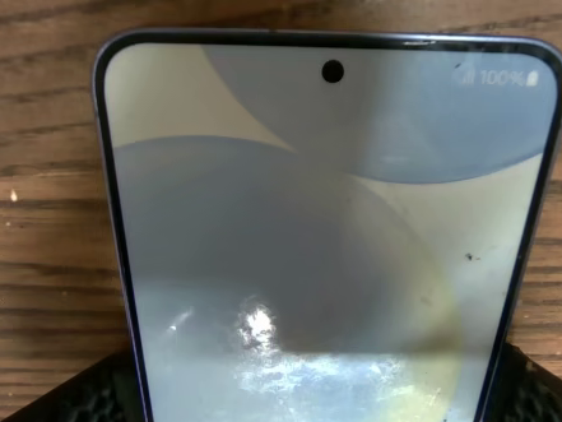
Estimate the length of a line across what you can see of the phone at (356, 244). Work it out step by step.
Real size ≈ 7.5 cm
Endpoints: (116, 244), (529, 244)
Apparent size = 529 - 116 = 413 px
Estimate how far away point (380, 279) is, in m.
0.077
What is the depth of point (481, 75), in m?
0.064
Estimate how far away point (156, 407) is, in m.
0.091
